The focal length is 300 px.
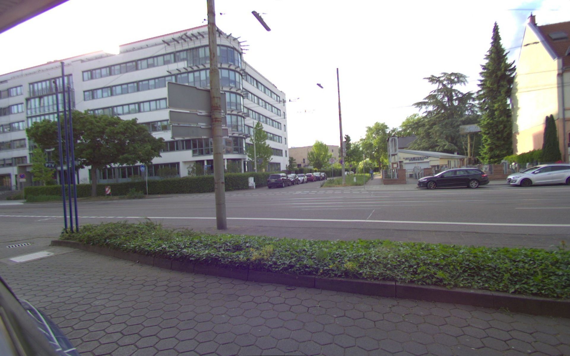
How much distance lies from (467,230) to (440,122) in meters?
73.8

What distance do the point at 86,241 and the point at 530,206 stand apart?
573 inches

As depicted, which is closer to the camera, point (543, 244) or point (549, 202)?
point (543, 244)

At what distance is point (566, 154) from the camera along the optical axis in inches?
1034

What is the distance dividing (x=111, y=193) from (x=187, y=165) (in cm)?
1046

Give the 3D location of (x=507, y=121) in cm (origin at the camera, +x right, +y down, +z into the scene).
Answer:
(2902, -685, 3781)

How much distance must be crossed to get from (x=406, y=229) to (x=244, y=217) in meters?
6.62

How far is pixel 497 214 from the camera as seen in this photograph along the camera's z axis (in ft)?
33.0

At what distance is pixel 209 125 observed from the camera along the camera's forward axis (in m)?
9.35

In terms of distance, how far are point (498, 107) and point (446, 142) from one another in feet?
94.4

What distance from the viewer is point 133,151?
31.7 metres

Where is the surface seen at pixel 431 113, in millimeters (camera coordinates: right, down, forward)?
(38927, -15908, 76490)

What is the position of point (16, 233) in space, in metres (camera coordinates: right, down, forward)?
(-10.41, 2.14, 11.67)

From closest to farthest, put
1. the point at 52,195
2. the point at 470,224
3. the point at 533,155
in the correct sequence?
the point at 470,224 < the point at 533,155 < the point at 52,195

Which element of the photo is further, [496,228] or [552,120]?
[552,120]

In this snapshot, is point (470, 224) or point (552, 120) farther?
point (552, 120)

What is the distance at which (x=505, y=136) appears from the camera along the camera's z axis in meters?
38.0

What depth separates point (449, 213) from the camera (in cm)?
1069

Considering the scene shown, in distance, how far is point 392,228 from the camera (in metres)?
8.18

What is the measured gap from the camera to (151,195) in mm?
34752

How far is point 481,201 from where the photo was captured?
13.4 meters

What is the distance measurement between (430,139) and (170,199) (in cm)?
6651

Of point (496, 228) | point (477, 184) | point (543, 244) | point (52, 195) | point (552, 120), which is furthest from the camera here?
point (52, 195)
